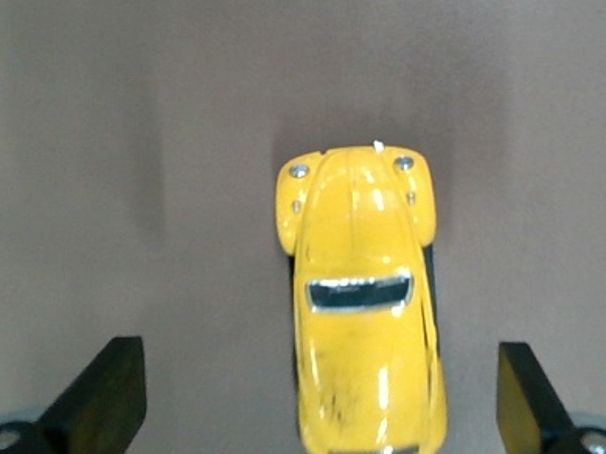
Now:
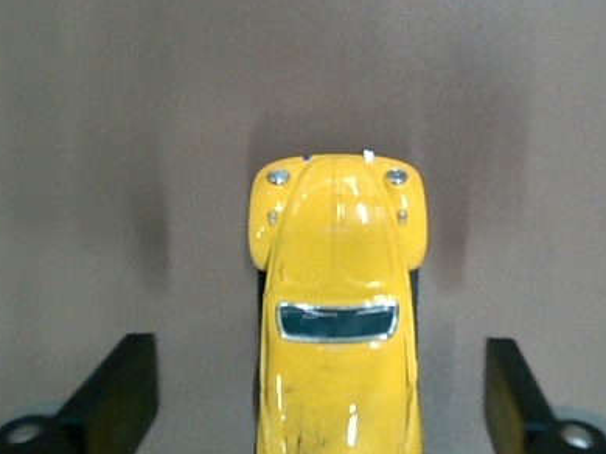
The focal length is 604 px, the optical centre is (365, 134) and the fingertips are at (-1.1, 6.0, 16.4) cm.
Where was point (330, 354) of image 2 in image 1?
[356, 323]
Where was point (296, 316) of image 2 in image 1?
[323, 291]
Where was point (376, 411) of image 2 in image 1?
[401, 370]
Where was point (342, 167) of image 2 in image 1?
[355, 157]
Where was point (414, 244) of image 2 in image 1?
[424, 223]
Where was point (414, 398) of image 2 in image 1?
[434, 359]
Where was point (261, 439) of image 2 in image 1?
[301, 401]
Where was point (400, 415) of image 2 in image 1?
[422, 374]
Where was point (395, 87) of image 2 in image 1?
[397, 81]
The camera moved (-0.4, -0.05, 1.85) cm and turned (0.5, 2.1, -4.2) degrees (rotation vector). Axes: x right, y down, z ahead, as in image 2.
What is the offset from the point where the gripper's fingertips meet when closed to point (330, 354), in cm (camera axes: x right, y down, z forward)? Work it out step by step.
In image 1: (356, 323)
Lens distortion: small
Corrected for the turn = (356, 323) rotated by (-0.5, -2.1, 4.2) degrees = (320, 327)
Shift in y = 327 - 354 = -27 px
Pixels from centre = 327 - 134 = 193 px
Depth = (focal length · move down - pixels from centre · move ahead) / shift = (604 · (-0.05) - 193 · 1.85) / (-27) = (-30.2 - 357.05) / (-27) = -387.25 / (-27) = 14.3 cm
Right of the camera = (x - centre x) · depth / focal length = (330 - 365) · 14.3 / 604 = -0.8 cm
Down from the camera = (y - centre y) · depth / focal length = (354 - 134) · 14.3 / 604 = 5.2 cm
Offset = (right, down, depth) - fingertips = (-0.8, 5.2, 14.3) - (-1.1, 6.0, 16.4) = (0.3, -0.8, -2.1) cm
If I closed now, would that point be between the fingertips? yes
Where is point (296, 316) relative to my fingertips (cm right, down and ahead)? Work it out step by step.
In image 1: (323, 291)
Lens distortion: small
Corrected for the turn = (323, 291) rotated by (-0.5, -2.1, 4.2) degrees = (289, 293)
Shift in y = 293 - 316 = -23 px
Pixels from centre = 293 - 134 = 159 px
Depth = (focal length · move down - pixels from centre · move ahead) / shift = (604 · (-0.05) - 159 · 1.85) / (-23) = (-30.2 - 294.15) / (-23) = -324.35 / (-23) = 14.1 cm
Right of the camera = (x - centre x) · depth / focal length = (296 - 365) · 14.1 / 604 = -1.6 cm
Down from the camera = (y - centre y) · depth / focal length = (316 - 134) · 14.1 / 604 = 4.2 cm
Offset = (right, down, depth) - fingertips = (-1.6, 4.2, 14.1) - (-1.1, 6.0, 16.4) = (-0.5, -1.8, -2.3) cm
If I closed now, would that point be between the fingertips? no
